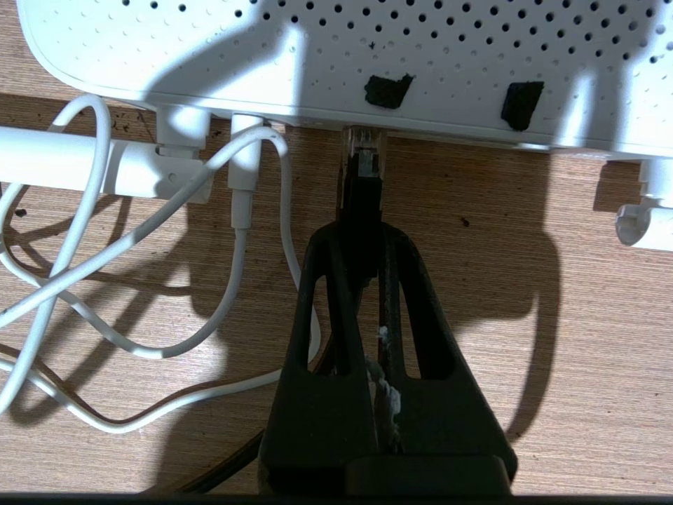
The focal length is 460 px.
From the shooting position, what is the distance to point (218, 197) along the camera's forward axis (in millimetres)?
138

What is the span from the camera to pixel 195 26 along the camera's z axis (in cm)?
10.2

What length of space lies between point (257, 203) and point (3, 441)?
11.9cm

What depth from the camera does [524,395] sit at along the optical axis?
0.149 m

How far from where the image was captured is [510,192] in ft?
0.456

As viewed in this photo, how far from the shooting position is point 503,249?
141 mm

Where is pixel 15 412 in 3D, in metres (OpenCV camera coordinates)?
(-0.107, 0.053, 0.145)

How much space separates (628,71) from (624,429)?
114 millimetres

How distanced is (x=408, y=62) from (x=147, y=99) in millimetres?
64

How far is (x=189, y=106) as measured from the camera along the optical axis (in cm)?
11.4

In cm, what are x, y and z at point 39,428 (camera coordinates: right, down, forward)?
(-9.9, 5.9, 14.6)

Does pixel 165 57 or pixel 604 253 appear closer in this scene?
pixel 165 57

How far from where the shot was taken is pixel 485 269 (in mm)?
142

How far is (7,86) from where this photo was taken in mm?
132

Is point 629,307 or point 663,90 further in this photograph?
point 629,307

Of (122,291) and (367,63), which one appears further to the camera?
(122,291)

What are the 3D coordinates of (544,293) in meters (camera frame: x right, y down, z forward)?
(0.065, 0.013, 0.144)

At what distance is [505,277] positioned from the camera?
14.3 cm

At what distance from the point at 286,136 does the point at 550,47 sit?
0.235 ft

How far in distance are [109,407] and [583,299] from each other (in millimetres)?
157

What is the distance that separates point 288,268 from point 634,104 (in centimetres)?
9.9
